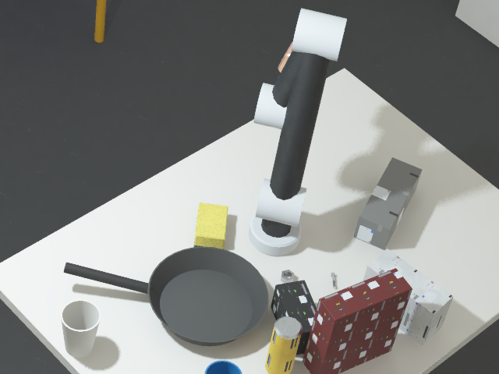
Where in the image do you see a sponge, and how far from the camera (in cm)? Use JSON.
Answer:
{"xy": [210, 225], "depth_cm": 280.8}

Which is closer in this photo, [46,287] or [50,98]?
[46,287]

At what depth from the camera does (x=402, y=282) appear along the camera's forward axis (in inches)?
100.64

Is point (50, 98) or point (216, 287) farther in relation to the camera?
point (50, 98)

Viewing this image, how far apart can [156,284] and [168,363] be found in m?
0.174

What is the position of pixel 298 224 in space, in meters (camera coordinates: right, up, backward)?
(0.099, -0.075, -2.758)

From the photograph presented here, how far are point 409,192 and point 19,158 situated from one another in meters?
1.315

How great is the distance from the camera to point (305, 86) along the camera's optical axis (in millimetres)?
2609

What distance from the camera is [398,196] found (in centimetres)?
289.3

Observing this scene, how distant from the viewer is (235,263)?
275.8 centimetres

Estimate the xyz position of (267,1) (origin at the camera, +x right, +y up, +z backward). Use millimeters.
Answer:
(59, 597, -4379)

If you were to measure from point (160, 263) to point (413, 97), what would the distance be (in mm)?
1654

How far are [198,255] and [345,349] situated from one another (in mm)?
378

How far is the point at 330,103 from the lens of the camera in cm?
316.4

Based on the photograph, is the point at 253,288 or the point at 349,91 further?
the point at 349,91

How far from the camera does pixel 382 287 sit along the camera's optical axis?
8.340 ft

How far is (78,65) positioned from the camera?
406.3cm

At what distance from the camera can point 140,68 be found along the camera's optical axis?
13.416 feet
